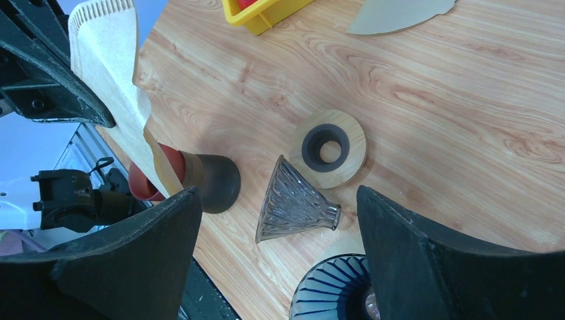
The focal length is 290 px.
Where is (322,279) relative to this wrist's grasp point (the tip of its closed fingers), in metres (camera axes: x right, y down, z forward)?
(0.036, 0.068, 0.053)

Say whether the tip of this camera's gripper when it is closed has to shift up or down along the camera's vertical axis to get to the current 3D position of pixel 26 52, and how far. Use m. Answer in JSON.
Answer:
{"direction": "up", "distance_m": 0.074}

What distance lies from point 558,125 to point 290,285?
329mm

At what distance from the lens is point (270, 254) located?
38.4cm

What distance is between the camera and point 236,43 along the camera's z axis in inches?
19.67

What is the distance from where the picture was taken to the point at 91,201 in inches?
17.29

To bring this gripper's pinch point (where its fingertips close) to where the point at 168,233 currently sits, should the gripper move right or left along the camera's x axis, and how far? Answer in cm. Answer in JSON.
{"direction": "left", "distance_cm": 3.6}

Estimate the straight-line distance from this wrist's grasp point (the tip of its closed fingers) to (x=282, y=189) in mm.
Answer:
157

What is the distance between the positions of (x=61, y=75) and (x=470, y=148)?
1.157ft

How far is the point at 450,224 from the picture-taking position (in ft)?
0.96

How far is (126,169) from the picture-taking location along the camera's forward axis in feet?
1.88

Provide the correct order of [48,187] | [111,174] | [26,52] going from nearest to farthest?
[26,52] < [48,187] < [111,174]

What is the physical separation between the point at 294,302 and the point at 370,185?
0.19 metres

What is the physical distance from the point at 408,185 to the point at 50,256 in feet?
1.07

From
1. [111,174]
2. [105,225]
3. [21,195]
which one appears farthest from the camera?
[111,174]

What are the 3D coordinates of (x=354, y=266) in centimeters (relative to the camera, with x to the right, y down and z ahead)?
(5.2, 7.6, 20.0)

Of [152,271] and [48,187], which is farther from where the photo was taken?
[48,187]

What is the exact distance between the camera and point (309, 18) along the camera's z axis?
43.6 cm

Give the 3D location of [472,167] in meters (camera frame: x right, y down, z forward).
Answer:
(0.201, 0.009, 0.296)

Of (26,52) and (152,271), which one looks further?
(26,52)

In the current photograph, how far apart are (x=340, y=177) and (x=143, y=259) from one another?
274 millimetres

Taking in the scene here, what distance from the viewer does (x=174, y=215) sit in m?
0.11

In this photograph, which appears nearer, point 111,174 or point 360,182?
point 360,182

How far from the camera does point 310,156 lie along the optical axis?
0.36 m

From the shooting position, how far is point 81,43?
118 millimetres

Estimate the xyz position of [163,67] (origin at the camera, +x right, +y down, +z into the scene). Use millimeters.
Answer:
(-240, -187, 588)

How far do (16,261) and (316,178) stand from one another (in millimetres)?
316
